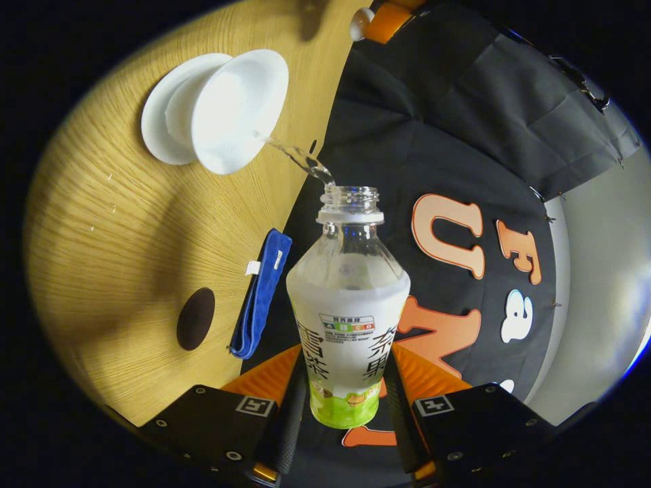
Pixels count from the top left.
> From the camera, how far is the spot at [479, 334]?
50.5 centimetres, roughly.
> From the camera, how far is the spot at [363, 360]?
8.7 centimetres, roughly.
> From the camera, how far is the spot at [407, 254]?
55.6 centimetres, roughly.
